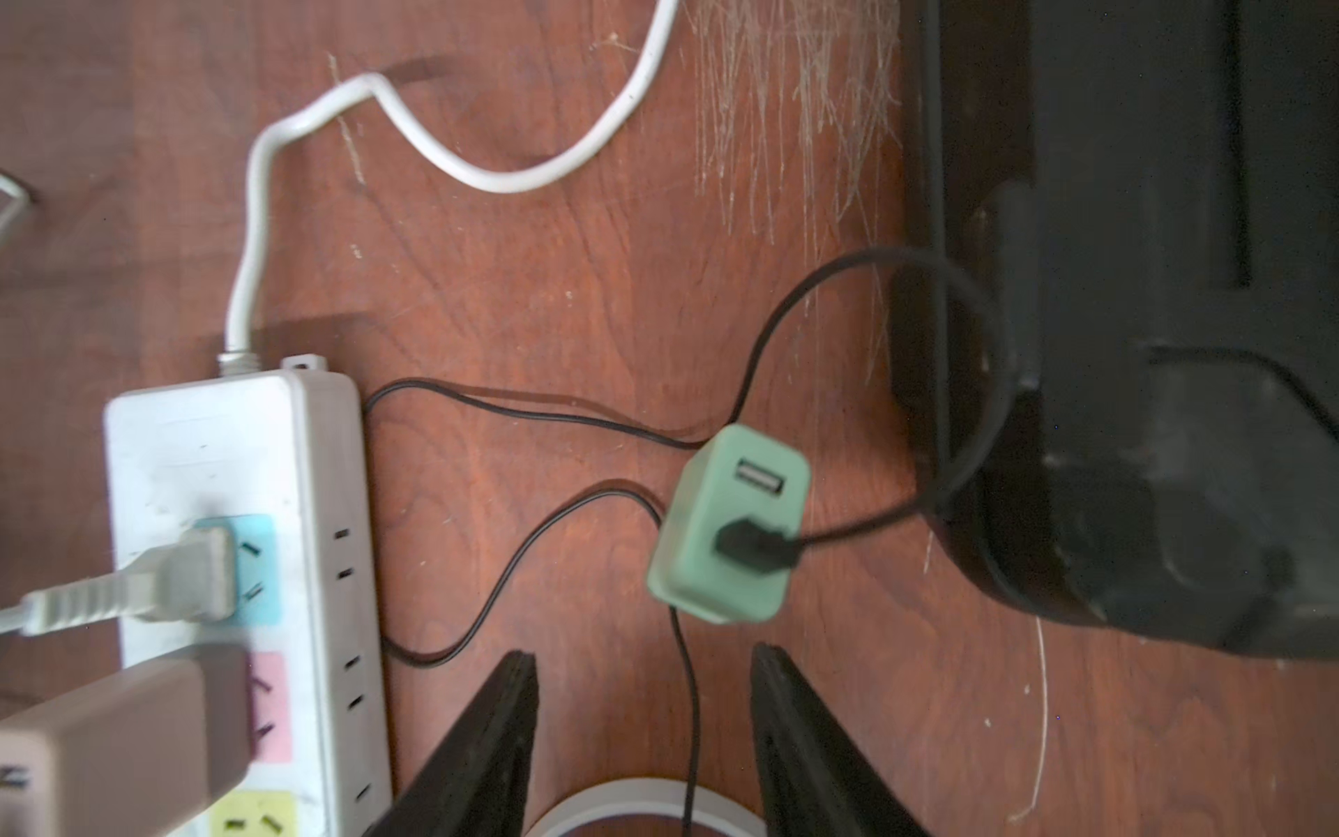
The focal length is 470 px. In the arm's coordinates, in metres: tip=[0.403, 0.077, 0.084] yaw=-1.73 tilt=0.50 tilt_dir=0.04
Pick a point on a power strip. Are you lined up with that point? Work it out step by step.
Power strip: at (239, 451)
Going straight down, the gripper lands at: (678, 574)
Gap right in the picture: about -0.141 m
Gap up in the picture: about 0.040 m
Picture right, in the arm's axes = (cos(yaw), sin(yaw)) = (cos(-1.73), sin(-1.73)) = (-0.159, -0.987)
Picture up, in the arm's axes = (-sin(yaw), cos(yaw)) = (0.987, -0.159)
Move = gap right * picture right + gap up * picture up = -0.141 * (-0.159, -0.987) + 0.040 * (0.987, -0.159) = (0.062, 0.133) m
New position = tip + move = (0.403, 0.077) + (0.062, 0.133) = (0.465, 0.210) m
Distance to move = sqrt(0.062^2 + 0.133^2) = 0.147 m
Lined up (within 0.02 m)? 0.147 >= 0.02, so no
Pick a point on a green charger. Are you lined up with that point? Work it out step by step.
Green charger: at (727, 553)
Going straight down, the gripper lands at: (678, 574)
Gap right in the picture: about 0.014 m
Gap up in the picture: about 0.025 m
Picture right, in the arm's axes = (cos(yaw), sin(yaw)) = (cos(-1.73), sin(-1.73)) = (-0.159, -0.987)
Picture up, in the arm's axes = (-sin(yaw), cos(yaw)) = (0.987, -0.159)
Move = gap right * picture right + gap up * picture up = 0.014 * (-0.159, -0.987) + 0.025 * (0.987, -0.159) = (0.022, -0.018) m
New position = tip + move = (0.403, 0.077) + (0.022, -0.018) = (0.425, 0.059) m
Distance to move = sqrt(0.022^2 + (-0.018)^2) = 0.028 m
Lined up (within 0.02 m)? 0.028 >= 0.02, so no
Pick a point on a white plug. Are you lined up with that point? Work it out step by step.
White plug: at (178, 585)
Going straight down, the gripper lands at: (678, 574)
Gap right in the picture: about -0.146 m
Gap up in the picture: about 0.004 m
Picture right, in the arm's axes = (cos(yaw), sin(yaw)) = (cos(-1.73), sin(-1.73)) = (-0.159, -0.987)
Picture up, in the arm's axes = (-sin(yaw), cos(yaw)) = (0.987, -0.159)
Move = gap right * picture right + gap up * picture up = -0.146 * (-0.159, -0.987) + 0.004 * (0.987, -0.159) = (0.027, 0.143) m
New position = tip + move = (0.403, 0.077) + (0.027, 0.143) = (0.430, 0.220) m
Distance to move = sqrt(0.027^2 + 0.143^2) = 0.146 m
Lined up (within 0.02 m)? 0.146 >= 0.02, so no
